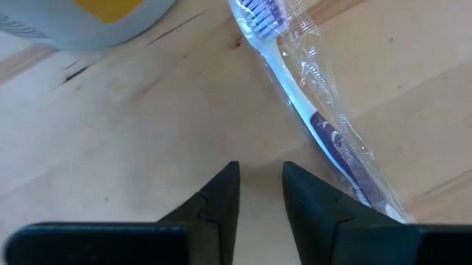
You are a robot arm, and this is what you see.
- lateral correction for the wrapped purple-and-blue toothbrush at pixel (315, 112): right
